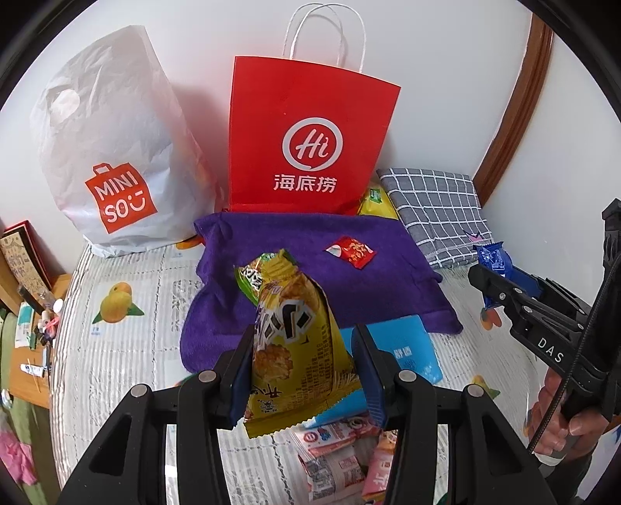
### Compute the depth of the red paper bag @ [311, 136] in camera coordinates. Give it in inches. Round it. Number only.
11

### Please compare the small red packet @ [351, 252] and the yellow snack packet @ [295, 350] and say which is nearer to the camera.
yellow snack packet

